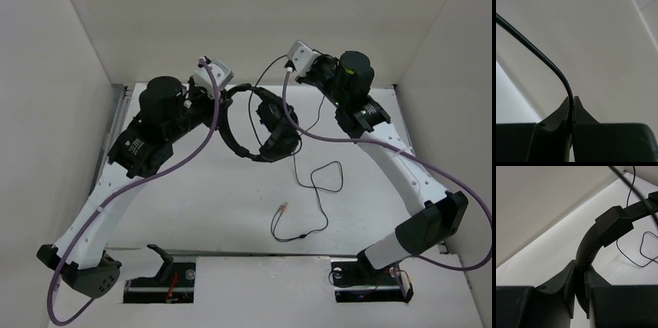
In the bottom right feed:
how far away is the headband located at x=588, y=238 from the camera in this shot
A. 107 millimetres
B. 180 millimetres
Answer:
A. 107 millimetres
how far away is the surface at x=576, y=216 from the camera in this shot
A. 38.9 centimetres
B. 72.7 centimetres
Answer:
B. 72.7 centimetres
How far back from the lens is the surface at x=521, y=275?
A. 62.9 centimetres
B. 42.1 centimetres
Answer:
A. 62.9 centimetres
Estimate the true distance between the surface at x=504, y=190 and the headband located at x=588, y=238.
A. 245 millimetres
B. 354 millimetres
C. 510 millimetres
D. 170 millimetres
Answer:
C. 510 millimetres
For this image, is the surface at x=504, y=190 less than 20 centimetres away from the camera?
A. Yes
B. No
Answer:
B. No
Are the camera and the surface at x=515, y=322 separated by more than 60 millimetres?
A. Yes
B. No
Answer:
B. No
